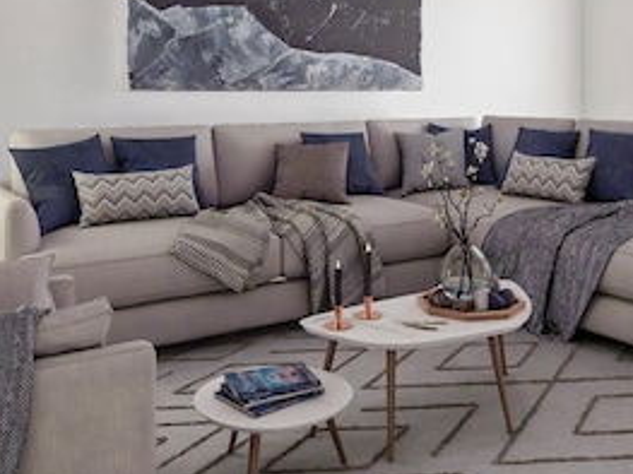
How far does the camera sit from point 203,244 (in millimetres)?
3615

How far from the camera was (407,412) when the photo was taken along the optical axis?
2.98 metres

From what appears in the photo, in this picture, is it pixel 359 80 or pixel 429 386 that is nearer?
pixel 429 386

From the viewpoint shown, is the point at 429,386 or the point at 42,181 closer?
the point at 429,386

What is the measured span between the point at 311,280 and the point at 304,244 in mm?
168

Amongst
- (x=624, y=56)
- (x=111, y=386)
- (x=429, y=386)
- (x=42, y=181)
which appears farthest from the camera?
(x=624, y=56)

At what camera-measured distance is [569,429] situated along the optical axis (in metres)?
2.75

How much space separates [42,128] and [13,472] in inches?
115

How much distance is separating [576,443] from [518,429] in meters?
0.20

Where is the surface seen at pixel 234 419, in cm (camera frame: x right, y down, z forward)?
(-20, 46, 222)

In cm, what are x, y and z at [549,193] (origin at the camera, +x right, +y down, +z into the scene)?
(128, -24, 442)

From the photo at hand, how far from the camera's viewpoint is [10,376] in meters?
1.82

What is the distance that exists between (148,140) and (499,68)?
291 centimetres

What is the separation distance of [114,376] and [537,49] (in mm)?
5032

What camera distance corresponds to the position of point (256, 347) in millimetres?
3778

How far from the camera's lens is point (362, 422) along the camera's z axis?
2.91m

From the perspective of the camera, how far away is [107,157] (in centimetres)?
421

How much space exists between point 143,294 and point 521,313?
158cm

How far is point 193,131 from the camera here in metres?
4.44

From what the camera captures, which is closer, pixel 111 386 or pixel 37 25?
pixel 111 386

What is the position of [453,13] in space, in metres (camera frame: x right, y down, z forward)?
(0.97, -1.59, 5.69)

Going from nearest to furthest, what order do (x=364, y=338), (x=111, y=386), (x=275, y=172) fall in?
(x=111, y=386) < (x=364, y=338) < (x=275, y=172)

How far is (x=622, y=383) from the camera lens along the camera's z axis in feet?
10.2
